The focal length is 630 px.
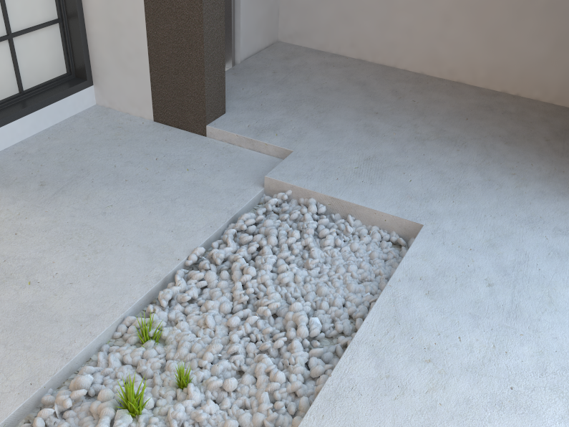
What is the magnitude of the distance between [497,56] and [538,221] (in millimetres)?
1422

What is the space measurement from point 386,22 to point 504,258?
2001 mm

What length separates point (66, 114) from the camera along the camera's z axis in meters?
3.18

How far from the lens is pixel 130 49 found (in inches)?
121

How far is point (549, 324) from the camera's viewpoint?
1978 millimetres

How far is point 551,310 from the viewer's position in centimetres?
204

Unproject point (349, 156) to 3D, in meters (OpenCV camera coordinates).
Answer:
(0.30, -0.26, 2.88)

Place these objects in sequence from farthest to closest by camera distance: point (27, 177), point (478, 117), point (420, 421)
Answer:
1. point (478, 117)
2. point (27, 177)
3. point (420, 421)

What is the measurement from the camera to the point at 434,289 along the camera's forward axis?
2.10 meters

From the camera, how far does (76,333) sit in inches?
76.5

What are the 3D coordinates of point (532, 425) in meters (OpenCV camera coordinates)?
(0.66, 0.57, 1.64)

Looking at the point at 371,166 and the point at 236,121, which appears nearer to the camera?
the point at 371,166

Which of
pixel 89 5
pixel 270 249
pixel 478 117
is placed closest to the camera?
pixel 270 249

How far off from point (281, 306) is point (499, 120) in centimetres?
184

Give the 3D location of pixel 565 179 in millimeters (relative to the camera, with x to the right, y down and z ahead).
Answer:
(1263, -153, 2801)

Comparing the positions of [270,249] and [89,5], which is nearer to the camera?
[270,249]

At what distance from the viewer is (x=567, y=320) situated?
6.56 feet

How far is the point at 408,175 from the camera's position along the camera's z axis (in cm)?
276

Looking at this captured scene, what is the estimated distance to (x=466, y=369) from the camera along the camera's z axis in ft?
5.91

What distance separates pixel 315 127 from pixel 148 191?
913mm

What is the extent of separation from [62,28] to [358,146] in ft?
5.01

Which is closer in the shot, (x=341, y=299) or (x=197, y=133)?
(x=341, y=299)

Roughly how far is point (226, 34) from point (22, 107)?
1.29 m
